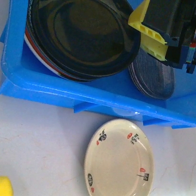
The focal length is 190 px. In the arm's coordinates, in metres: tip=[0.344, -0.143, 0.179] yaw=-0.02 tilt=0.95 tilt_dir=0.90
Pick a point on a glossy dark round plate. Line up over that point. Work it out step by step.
Glossy dark round plate: pixel (79, 33)
Where the gripper would land: (14, 174)
Gap right in the image ≈ 0.044 m
Gap up in the image ≈ 0.172 m
Image right, in the arm's axes = (cos(yaw), sin(yaw)) = (cos(-0.02), sin(-0.02)) = (1.000, -0.020)
Image up, in the arm's axes = (-sin(yaw), cos(yaw)) = (0.020, 1.000)
Move = gap right × image right + gap up × image up = 0.044 × (1.000, -0.020) + 0.172 × (0.020, 1.000) = (0.047, 0.171) m
Goal = tip + move = (0.344, -0.143) + (0.047, 0.171) = (0.391, 0.028) m
Length of the move = √(0.047² + 0.171²) = 0.177 m
Lined up before the move (within 0.02 m)? 0.177 ≥ 0.02, so no
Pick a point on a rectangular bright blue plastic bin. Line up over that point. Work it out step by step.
Rectangular bright blue plastic bin: pixel (107, 100)
Where the gripper would land: (14, 174)
Gap right in the image ≈ 0.054 m
Gap up in the image ≈ 0.072 m
Image right, in the arm's axes = (cos(yaw), sin(yaw)) = (cos(-0.02), sin(-0.02)) = (1.000, -0.020)
Image up, in the arm's axes = (-sin(yaw), cos(yaw)) = (0.020, 1.000)
Move = gap right × image right + gap up × image up = 0.054 × (1.000, -0.020) + 0.072 × (0.020, 1.000) = (0.055, 0.071) m
Goal = tip + move = (0.344, -0.143) + (0.055, 0.071) = (0.399, -0.072) m
Length of the move = √(0.055² + 0.071²) = 0.090 m
Lined up before the move (within 0.02 m)? 0.090 ≥ 0.02, so no
